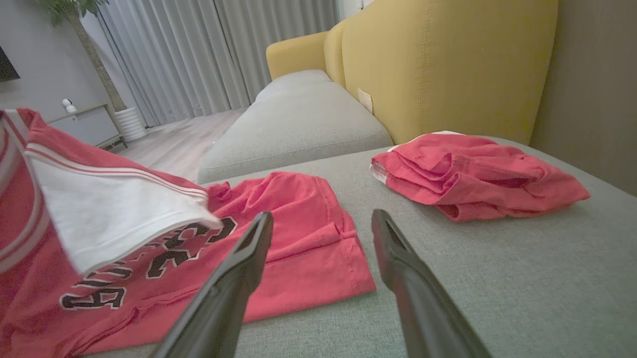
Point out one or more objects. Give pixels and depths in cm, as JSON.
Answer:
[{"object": "garment", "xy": [298, 239], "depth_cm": 22.5}, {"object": "yellow backrest", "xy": [448, 64], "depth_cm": 48.1}]

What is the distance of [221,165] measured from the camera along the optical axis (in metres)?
0.65

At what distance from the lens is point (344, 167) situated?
39.7 cm

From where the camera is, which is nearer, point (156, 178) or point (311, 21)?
point (156, 178)

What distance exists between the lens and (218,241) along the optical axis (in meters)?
0.25

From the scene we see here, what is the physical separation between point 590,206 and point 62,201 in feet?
1.61

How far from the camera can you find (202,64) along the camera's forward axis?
3.30m

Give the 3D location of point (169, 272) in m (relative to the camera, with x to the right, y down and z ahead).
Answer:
(-0.143, 0.071, 0.232)

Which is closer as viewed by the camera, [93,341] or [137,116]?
[93,341]

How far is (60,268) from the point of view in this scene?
215 mm

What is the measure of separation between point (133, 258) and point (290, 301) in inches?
6.64

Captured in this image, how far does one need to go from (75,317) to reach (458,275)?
0.33 metres

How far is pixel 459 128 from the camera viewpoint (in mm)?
543

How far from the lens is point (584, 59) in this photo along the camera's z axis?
1.370 ft

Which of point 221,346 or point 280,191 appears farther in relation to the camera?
point 280,191

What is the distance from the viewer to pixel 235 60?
3.33 m

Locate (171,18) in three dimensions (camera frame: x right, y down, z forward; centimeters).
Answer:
(-187.0, -229.6, 301.0)

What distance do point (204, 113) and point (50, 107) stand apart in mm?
1721
